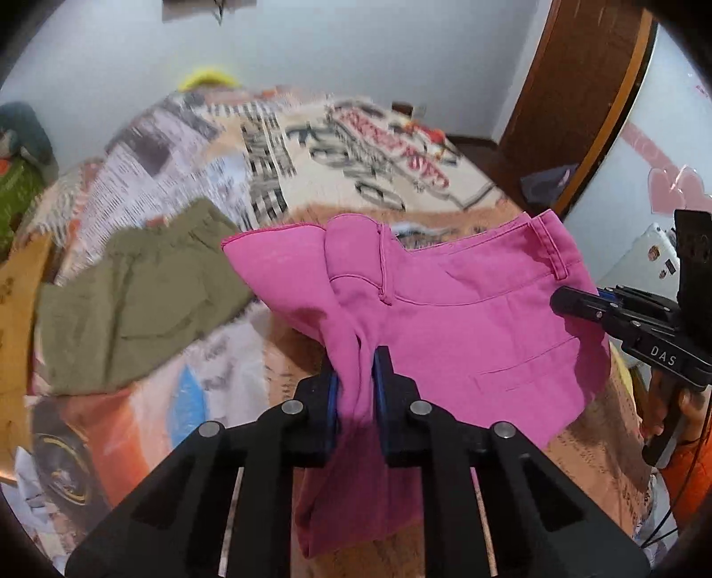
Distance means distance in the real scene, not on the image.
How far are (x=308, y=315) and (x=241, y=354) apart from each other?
9.3 cm

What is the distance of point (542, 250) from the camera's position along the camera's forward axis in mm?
166

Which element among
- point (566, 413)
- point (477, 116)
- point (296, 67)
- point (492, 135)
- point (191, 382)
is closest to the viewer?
point (566, 413)

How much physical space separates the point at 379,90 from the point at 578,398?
1.667 meters

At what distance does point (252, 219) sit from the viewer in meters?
0.297

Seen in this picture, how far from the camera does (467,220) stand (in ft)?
1.090

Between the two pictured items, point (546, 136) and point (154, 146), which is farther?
point (546, 136)

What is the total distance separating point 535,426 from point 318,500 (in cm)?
13.4

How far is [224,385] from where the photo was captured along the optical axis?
6.67 inches

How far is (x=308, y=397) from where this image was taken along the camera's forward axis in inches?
3.46

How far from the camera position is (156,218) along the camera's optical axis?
328mm

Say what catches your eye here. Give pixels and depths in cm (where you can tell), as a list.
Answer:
- wooden door [570,88]
- printed bedspread [312,146]: 41.0 cm
- folded pink pants [467,319]: 15.8 cm

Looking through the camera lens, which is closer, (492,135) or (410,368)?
(410,368)

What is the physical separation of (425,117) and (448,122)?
229 millimetres

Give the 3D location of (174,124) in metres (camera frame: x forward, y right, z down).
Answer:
(0.355, -0.339, -0.301)

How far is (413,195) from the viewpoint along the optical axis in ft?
1.146

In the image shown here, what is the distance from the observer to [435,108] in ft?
4.974

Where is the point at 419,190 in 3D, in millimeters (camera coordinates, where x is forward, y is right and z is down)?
(363, 87, -137)
